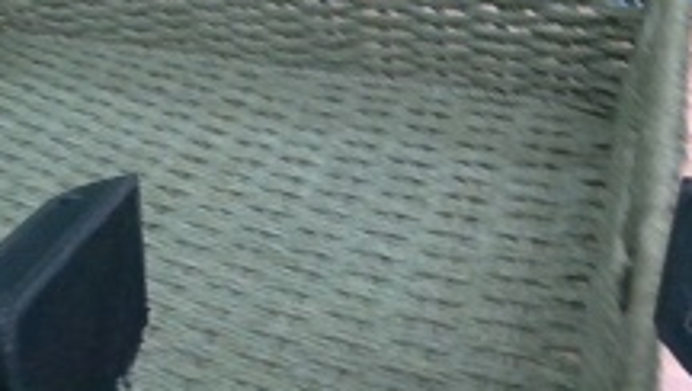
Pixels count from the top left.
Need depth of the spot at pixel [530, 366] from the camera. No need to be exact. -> 0.24m.
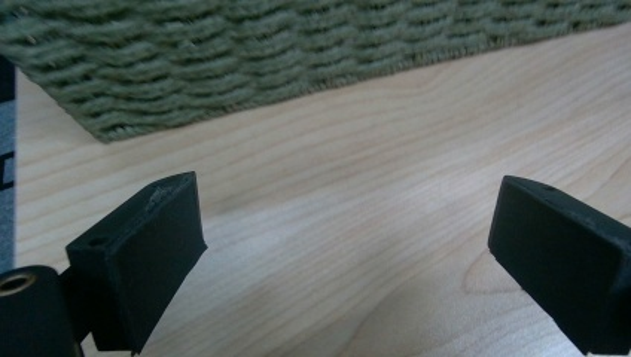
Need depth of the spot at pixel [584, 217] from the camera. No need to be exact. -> 0.07m.
